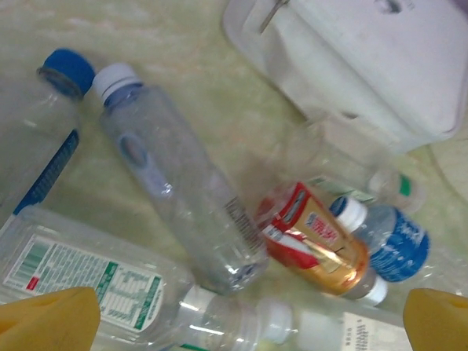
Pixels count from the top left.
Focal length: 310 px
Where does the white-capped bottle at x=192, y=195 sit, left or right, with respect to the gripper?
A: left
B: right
A
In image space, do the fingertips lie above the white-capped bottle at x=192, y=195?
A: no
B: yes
A
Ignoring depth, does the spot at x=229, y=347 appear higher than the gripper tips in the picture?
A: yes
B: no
B
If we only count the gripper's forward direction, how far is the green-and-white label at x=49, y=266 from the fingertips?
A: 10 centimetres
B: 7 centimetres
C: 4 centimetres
C
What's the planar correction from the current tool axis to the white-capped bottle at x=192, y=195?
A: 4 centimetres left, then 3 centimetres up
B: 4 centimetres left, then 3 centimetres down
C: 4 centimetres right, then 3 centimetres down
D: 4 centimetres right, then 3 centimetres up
B
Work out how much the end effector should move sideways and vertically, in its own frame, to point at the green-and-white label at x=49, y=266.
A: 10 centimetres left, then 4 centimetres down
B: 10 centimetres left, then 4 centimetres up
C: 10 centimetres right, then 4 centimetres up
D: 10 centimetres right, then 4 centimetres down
A
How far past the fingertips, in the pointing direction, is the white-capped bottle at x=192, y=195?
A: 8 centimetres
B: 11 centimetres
B
